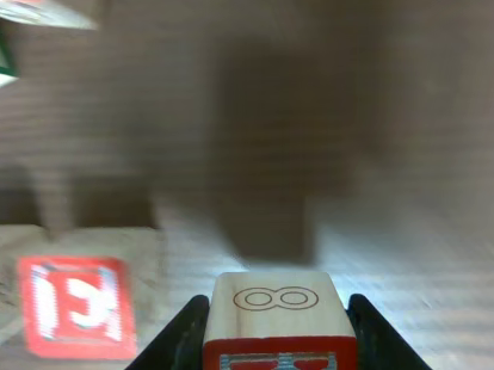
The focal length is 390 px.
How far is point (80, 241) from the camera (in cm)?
11.9
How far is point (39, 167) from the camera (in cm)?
13.4
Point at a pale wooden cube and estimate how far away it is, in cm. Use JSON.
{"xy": [278, 340], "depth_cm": 7.2}
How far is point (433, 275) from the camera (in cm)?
13.3
